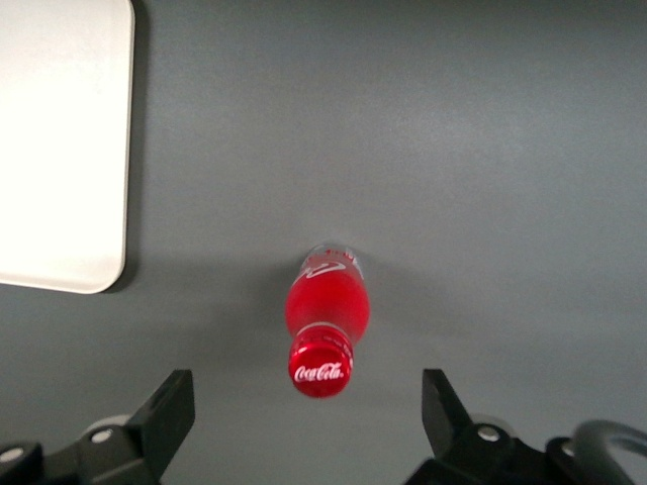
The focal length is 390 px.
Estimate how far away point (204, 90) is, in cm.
31.8
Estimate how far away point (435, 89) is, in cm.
31.2
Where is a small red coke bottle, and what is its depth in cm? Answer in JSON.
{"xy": [327, 305], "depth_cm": 20.7}
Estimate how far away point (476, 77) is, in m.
0.310
